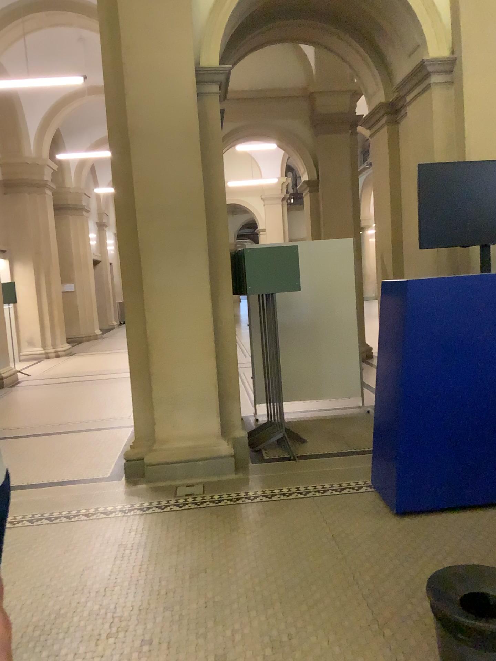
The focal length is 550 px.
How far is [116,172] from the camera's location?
13.9 feet

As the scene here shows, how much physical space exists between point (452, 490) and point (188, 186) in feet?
9.37

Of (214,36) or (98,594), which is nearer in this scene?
(98,594)

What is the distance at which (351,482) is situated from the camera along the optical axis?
3.99 m

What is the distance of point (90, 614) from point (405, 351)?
87.1 inches

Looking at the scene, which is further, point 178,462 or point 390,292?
point 178,462

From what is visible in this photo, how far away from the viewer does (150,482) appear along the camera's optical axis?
416 centimetres

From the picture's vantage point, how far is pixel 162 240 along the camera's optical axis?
13.9 ft

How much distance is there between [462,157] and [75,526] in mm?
3941

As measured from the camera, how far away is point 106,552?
317 cm

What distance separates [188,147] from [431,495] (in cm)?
302

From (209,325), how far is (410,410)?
1.79 metres

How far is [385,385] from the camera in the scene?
11.5 feet

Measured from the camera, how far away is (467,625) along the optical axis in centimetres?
177

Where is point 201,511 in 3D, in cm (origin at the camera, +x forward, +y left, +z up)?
(367, 32, -122)

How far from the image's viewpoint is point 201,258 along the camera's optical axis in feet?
14.4

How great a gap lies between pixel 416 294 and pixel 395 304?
14cm

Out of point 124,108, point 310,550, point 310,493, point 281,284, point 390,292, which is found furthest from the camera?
point 281,284

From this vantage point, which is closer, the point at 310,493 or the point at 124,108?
the point at 310,493

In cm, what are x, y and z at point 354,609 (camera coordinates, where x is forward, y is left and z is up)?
(248, -47, -127)

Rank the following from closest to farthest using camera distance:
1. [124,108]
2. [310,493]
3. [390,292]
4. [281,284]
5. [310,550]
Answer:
[310,550]
[390,292]
[310,493]
[124,108]
[281,284]

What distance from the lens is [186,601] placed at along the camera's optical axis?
2.63 meters

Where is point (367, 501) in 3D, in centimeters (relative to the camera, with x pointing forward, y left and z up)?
(367, -79, -115)
